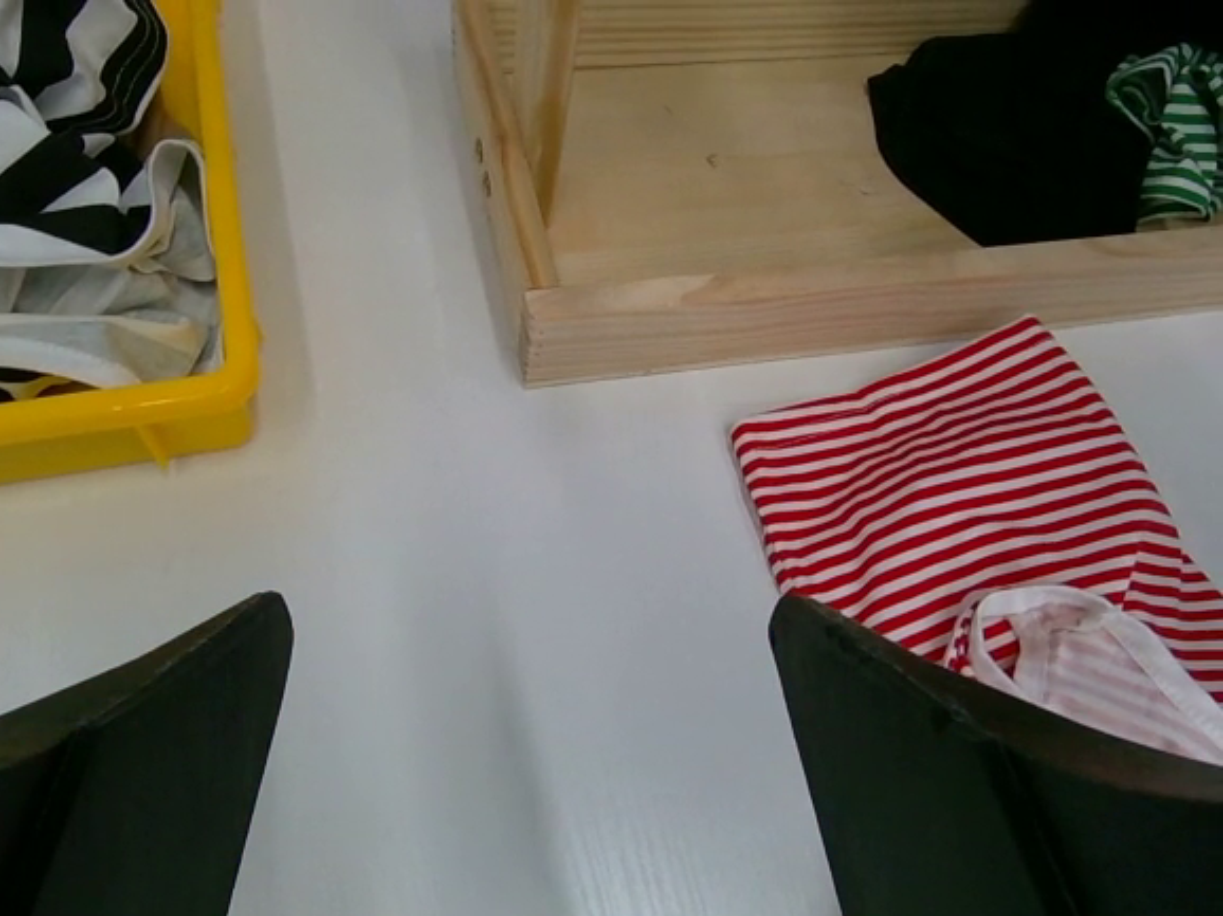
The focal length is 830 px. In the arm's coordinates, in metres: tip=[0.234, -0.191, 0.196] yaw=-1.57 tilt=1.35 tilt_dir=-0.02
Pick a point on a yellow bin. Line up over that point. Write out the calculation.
Yellow bin: at (83, 432)
Where the gripper would land: (493, 792)
Offset right in the picture ~ -0.161 m
Offset up in the picture ~ 0.117 m
Picture right, in the arm's axes = (cos(yaw), sin(yaw)) = (cos(-1.57), sin(-1.57)) = (0.001, -1.000)
Picture up, in the arm's axes = (-sin(yaw), cos(yaw)) = (1.000, 0.001)
Move = offset right * picture right + offset up * picture up = -0.161 * (0.001, -1.000) + 0.117 * (1.000, 0.001) = (0.117, 0.161) m
Target = tip + move = (0.234, -0.191) + (0.117, 0.161) = (0.351, -0.030) m
Distance to move = sqrt(0.117**2 + 0.161**2) = 0.199 m
Lined up to begin with (within 0.02 m)? 0.199 >= 0.02, so no
